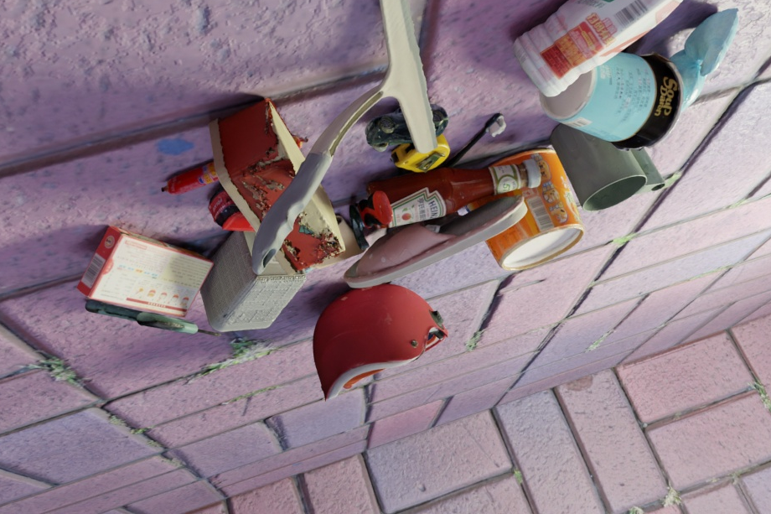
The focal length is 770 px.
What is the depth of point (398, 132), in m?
0.780
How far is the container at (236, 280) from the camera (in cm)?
94.6
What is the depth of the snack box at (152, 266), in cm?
87.1
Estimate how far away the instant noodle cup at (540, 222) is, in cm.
102.4
